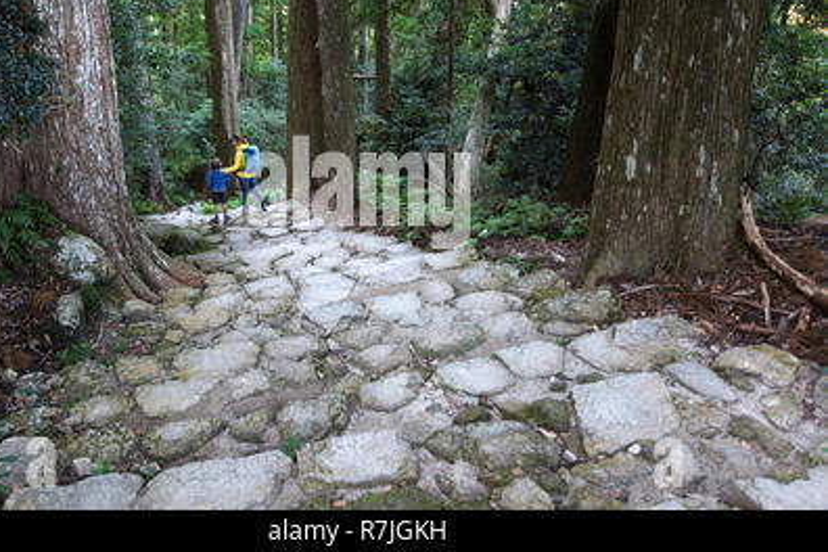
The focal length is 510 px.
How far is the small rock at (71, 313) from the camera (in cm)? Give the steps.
Opposite edges: (72, 291), (72, 330)
Physical span ≈ 25.9 cm
Span in the image = 330 - 291 = 39 px
Depth = focal length × physical span / span in the image = 510 × 25.9 / 39 = 338.7 cm
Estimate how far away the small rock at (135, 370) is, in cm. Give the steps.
Opposite edges: (114, 370), (161, 370)
Physical span ≈ 29.6 cm
Span in the image = 161 - 114 = 47 px
Depth = focal length × physical span / span in the image = 510 × 29.6 / 47 = 321.2 cm
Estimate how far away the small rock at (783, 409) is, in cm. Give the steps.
Opposite edges: (759, 409), (803, 409)
Physical span ≈ 20.2 cm
Span in the image = 803 - 759 = 44 px
Depth = focal length × physical span / span in the image = 510 × 20.2 / 44 = 234.1 cm
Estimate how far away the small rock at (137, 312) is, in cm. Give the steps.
Opposite edges: (121, 312), (156, 309)
Physical span ≈ 26.4 cm
Span in the image = √((156 - 121)² + (312 - 309)²) = 35 px
Depth = focal length × physical span / span in the image = 510 × 26.4 / 35 = 384.7 cm
